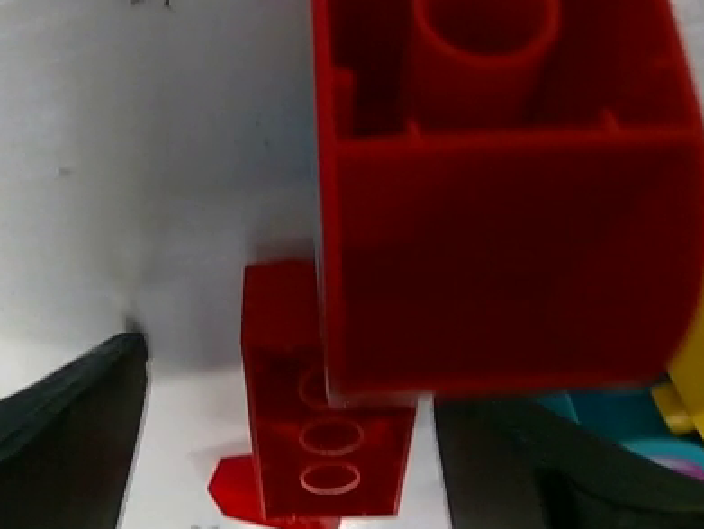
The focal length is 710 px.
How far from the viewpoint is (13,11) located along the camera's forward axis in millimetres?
97

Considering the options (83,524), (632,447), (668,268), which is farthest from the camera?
(632,447)

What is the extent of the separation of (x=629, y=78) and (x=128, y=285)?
100 millimetres

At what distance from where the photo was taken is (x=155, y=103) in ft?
0.358

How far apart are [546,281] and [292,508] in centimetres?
10.1

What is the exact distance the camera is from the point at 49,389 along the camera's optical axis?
0.352 feet

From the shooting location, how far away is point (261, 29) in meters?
0.103

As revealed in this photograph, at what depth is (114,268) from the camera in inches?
5.21

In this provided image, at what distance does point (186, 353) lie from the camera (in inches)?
5.94

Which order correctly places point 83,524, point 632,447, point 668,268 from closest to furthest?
point 668,268 < point 83,524 < point 632,447

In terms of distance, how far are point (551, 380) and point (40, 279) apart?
10.2 cm

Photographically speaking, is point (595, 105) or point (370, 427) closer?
point (595, 105)

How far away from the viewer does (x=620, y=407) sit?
0.452ft

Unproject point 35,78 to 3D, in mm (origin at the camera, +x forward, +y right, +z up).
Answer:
(105, -48, 28)

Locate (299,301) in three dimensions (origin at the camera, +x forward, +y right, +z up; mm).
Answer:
(122, -9, -6)

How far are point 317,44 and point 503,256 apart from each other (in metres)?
0.028

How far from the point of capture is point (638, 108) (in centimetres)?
6.4

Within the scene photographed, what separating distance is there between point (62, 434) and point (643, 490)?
7.6cm

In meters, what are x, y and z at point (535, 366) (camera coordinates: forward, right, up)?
(0.068, 0.017, -0.010)

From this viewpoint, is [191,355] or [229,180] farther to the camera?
[191,355]

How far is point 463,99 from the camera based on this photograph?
2.61 inches

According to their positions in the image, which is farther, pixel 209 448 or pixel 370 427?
pixel 209 448

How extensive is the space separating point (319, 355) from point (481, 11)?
66 mm
